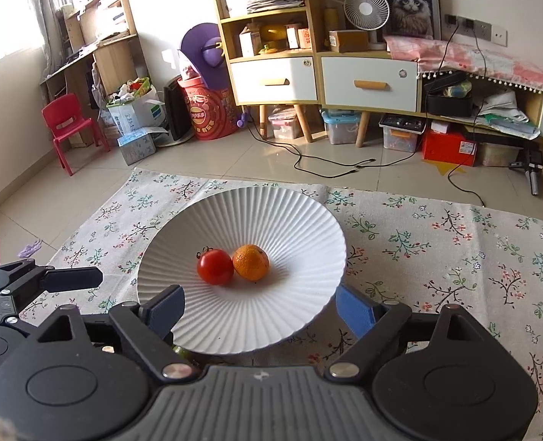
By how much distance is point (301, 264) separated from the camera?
0.278 m

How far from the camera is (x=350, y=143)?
1.180 metres

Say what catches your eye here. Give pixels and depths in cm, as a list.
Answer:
- orange (251,263): 27.2 cm

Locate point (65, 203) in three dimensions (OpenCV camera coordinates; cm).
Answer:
(-110.6, -9.2, 122.8)

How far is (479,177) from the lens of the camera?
88.2cm

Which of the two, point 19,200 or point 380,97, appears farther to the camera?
point 19,200

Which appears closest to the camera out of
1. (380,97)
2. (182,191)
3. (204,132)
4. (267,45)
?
(182,191)

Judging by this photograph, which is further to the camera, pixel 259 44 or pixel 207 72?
pixel 207 72

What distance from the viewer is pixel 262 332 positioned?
21.5 cm

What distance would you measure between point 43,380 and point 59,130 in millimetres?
2175

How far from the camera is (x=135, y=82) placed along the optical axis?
55.00 inches

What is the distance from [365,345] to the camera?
65 millimetres

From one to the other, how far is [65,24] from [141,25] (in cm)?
96.2

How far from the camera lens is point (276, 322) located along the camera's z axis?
223 millimetres

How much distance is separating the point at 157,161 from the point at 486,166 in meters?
1.553

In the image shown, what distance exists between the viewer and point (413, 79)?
0.836m

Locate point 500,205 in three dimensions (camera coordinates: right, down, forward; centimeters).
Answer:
(82.0, -5.6, 76.1)

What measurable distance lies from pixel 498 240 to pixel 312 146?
1.006 meters
